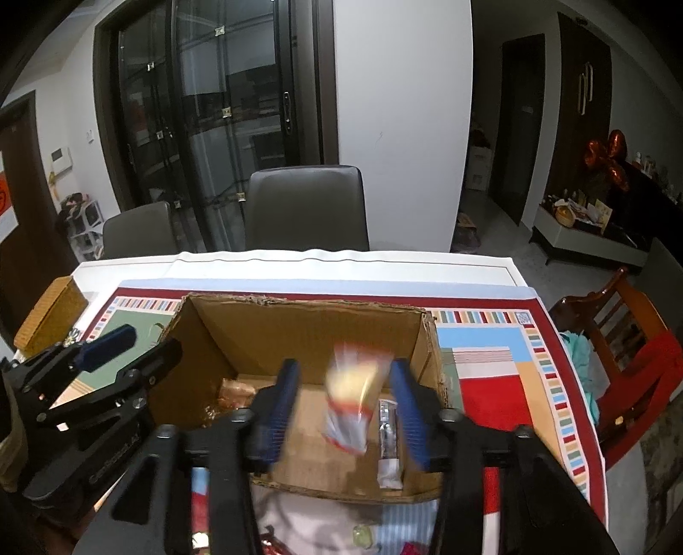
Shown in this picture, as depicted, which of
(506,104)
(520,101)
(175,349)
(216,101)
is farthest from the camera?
(506,104)

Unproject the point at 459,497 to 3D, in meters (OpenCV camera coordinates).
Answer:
(0.029, 0.052, 0.048)

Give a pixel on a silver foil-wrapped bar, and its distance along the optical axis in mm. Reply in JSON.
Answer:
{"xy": [388, 444], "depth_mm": 239}

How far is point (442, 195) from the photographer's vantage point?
3.838 feet

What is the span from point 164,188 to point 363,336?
1.865 m

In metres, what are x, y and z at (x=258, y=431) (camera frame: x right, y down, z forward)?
(-0.029, 0.046, 0.076)

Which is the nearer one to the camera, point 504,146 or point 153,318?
point 153,318

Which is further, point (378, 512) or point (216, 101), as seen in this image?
point (216, 101)

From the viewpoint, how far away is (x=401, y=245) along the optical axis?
1.388m

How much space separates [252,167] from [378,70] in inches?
33.00

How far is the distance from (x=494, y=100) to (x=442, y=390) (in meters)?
3.624

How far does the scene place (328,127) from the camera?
1010 mm

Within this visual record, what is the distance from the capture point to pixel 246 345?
27.4cm

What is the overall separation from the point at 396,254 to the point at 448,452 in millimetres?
504

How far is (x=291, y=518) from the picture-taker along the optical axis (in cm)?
19.6

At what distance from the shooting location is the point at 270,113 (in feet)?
3.440

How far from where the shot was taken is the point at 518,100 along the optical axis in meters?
1.772

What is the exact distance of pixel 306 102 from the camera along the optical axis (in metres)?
0.995
